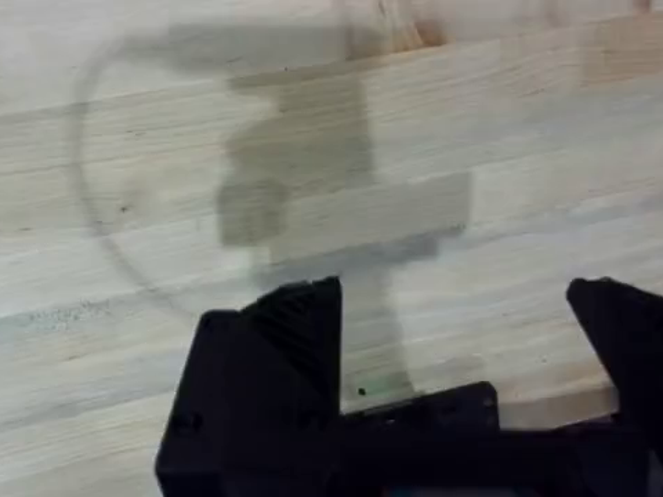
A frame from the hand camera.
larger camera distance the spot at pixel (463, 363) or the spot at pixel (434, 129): The spot at pixel (463, 363)
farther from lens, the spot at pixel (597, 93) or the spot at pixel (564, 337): The spot at pixel (564, 337)
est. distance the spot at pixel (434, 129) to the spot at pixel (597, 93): 5 inches
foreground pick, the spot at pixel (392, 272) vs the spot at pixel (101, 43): The spot at pixel (101, 43)
